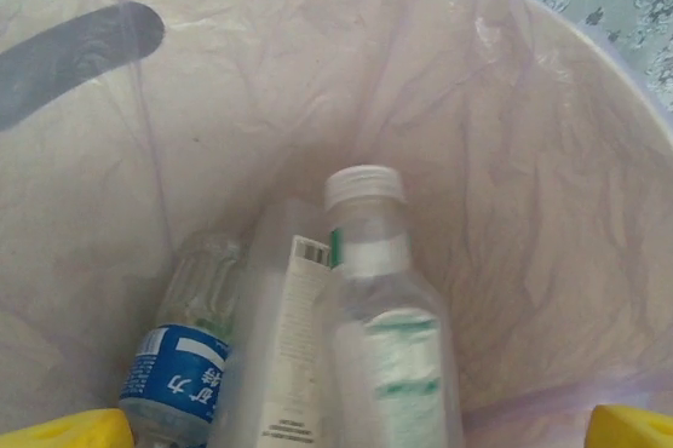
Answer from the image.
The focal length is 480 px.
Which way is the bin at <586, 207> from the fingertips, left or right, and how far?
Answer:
right: 9.1 centimeters
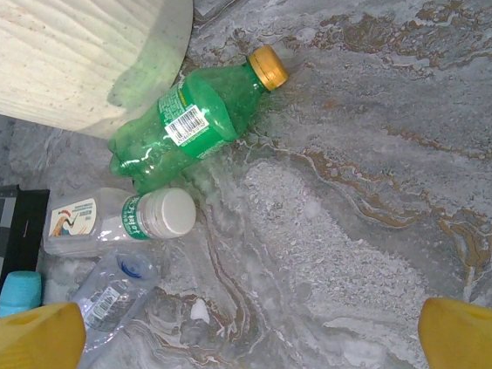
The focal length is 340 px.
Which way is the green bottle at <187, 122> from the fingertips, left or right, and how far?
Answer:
left: 4.5 centimeters
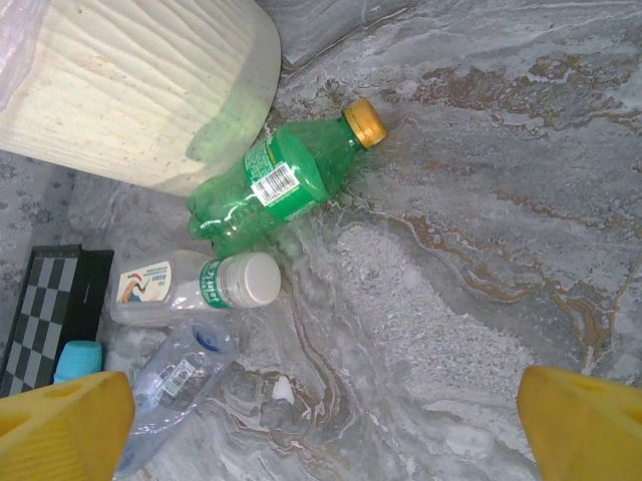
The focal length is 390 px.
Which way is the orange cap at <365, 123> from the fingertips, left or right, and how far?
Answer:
right: 2.8 centimeters
